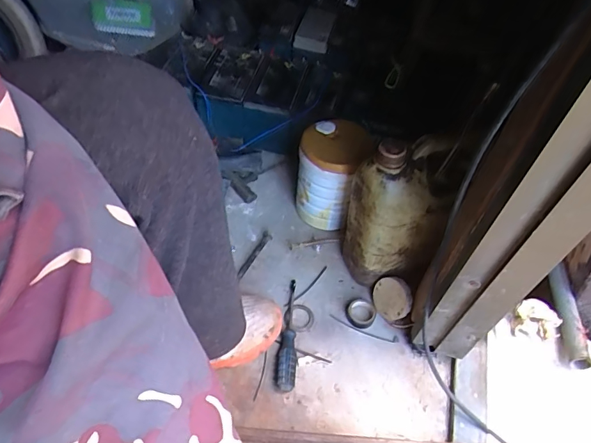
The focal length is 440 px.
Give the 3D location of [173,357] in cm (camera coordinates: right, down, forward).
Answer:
(-8.0, 8.9, 29.0)

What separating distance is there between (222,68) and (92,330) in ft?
2.591

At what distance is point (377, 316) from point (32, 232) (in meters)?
0.595

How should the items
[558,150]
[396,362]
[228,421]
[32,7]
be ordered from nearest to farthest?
[228,421]
[558,150]
[396,362]
[32,7]

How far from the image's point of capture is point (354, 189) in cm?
68.2

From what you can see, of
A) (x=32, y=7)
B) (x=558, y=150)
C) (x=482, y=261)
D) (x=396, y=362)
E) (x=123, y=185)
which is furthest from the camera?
(x=32, y=7)

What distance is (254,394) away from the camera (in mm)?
658

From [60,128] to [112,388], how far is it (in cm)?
15.9

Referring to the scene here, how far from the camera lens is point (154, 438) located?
27.9cm

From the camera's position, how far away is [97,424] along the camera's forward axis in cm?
27.3

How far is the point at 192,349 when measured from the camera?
0.304 metres

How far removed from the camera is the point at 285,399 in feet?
2.152

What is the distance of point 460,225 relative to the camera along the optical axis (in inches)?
20.93

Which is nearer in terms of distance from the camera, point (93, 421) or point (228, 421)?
point (93, 421)

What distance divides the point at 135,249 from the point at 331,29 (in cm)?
77.8

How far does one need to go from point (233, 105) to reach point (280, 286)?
37.4 centimetres

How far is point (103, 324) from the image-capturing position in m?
0.263

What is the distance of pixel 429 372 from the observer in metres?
0.685

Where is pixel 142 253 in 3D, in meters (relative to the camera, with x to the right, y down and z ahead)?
(-0.099, 0.021, 0.288)

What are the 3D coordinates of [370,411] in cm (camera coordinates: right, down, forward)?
(11.0, 27.9, 65.2)

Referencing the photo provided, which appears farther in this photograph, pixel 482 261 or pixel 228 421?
pixel 482 261

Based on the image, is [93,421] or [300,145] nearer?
[93,421]

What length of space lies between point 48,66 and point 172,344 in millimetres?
194
